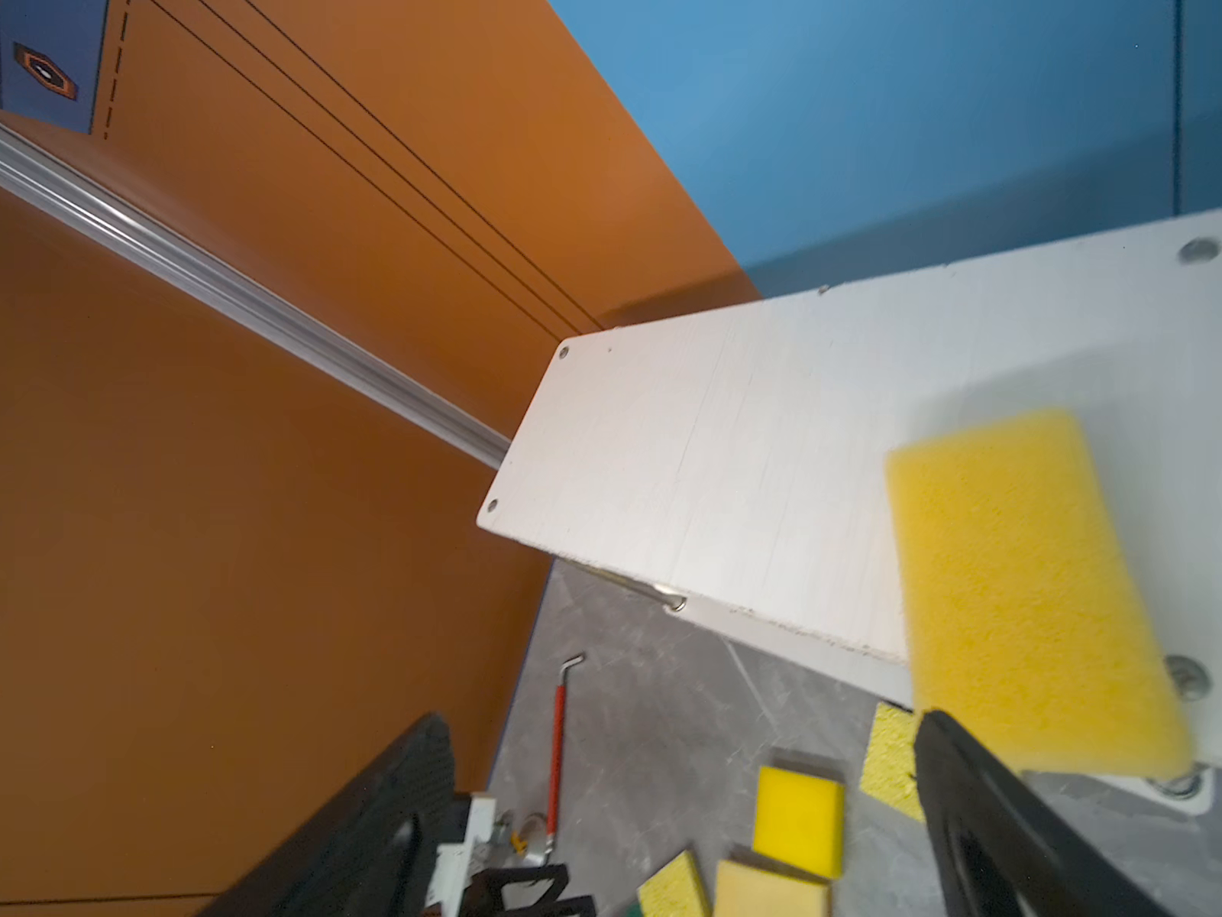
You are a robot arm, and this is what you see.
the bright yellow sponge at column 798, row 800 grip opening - 8.9 cm
